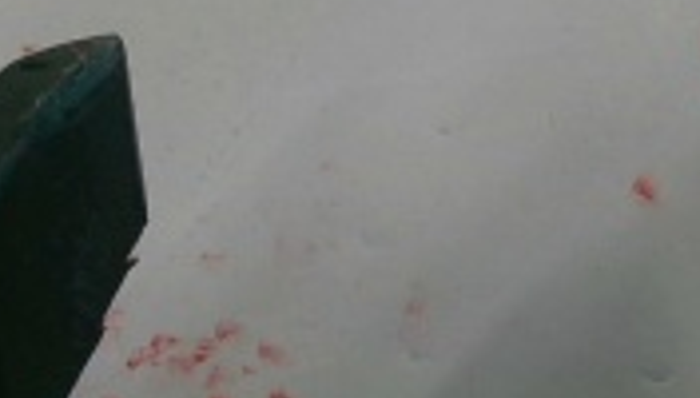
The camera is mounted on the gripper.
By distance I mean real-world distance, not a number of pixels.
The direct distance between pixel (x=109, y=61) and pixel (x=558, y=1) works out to 9.0 cm.
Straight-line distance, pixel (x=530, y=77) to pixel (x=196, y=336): 7.4 cm.
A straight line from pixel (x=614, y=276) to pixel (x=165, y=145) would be 8.9 cm long.
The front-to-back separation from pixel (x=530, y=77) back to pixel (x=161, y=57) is 3.1 cm.
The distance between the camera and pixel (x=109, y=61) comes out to 9.9 cm.
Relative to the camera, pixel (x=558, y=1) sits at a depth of 15.6 cm.
